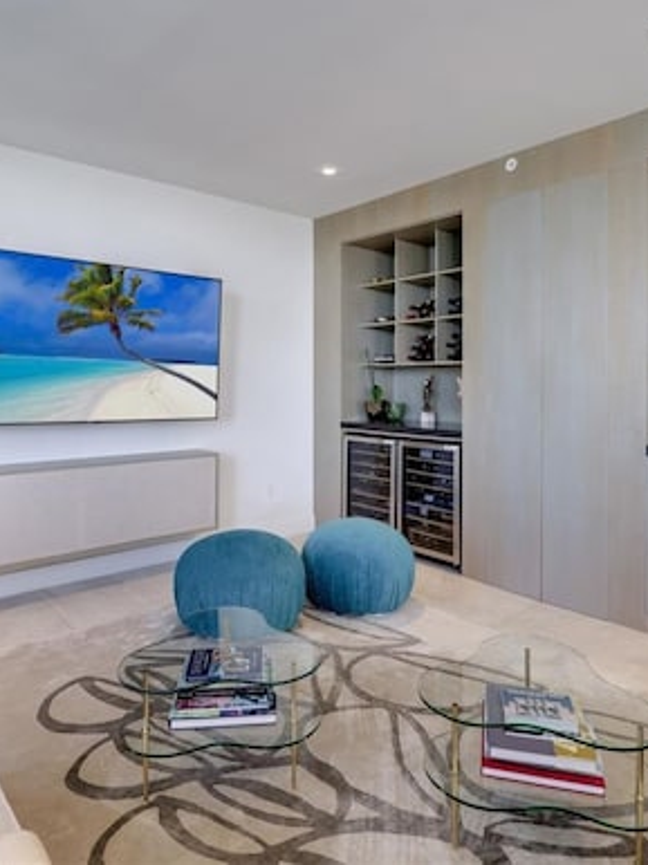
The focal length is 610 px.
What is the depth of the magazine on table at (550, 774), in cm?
154.6
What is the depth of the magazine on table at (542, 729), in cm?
160.5
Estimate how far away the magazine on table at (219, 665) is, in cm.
199.0
